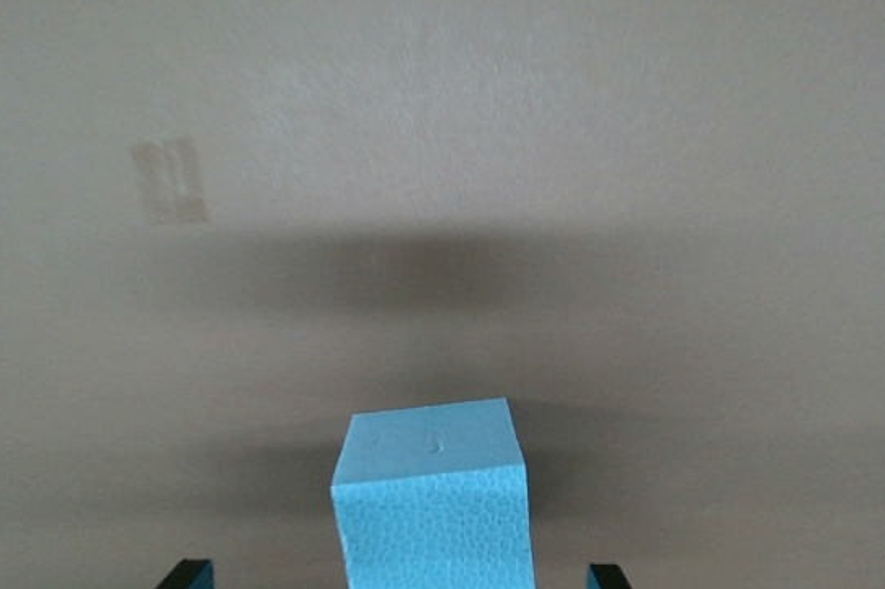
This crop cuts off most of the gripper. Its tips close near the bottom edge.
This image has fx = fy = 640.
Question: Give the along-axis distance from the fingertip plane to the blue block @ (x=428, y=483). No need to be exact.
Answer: 0.03 meters

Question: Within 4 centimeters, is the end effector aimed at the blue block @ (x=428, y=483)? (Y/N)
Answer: Y

